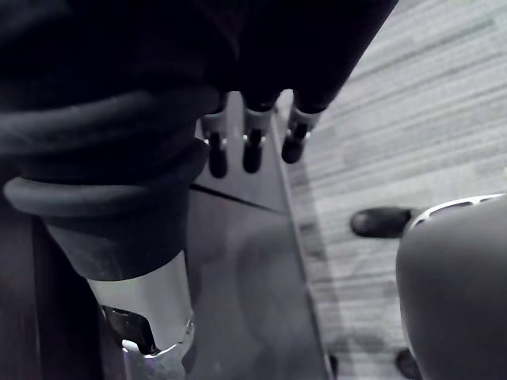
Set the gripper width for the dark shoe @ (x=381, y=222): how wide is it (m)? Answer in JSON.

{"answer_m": 0.066}

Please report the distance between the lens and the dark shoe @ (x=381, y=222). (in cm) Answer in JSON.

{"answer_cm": 52.2}

